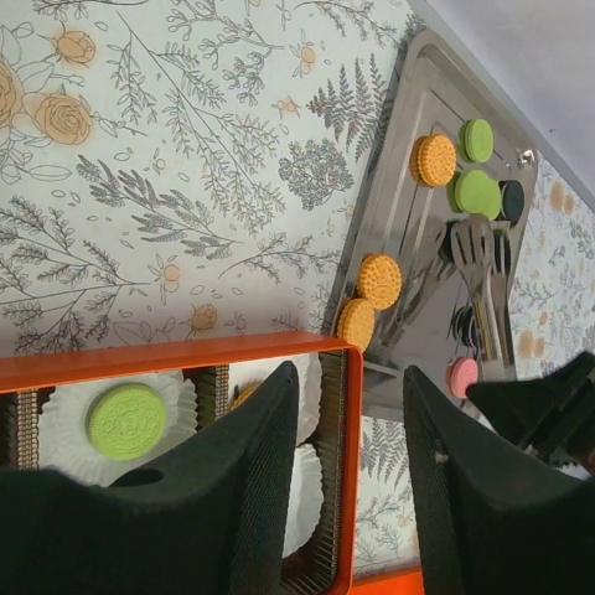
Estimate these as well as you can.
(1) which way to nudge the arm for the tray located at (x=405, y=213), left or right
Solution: right
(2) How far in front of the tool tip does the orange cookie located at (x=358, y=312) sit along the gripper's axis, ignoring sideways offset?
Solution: 19.0 cm
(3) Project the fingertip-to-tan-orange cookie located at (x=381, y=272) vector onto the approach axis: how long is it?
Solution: 23.6 cm
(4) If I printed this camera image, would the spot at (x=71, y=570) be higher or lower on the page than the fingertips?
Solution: lower
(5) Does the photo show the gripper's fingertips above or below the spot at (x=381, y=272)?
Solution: below
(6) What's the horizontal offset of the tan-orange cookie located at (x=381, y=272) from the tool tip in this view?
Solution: right 2.0 cm
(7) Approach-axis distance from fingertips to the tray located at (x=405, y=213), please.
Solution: 30.0 cm
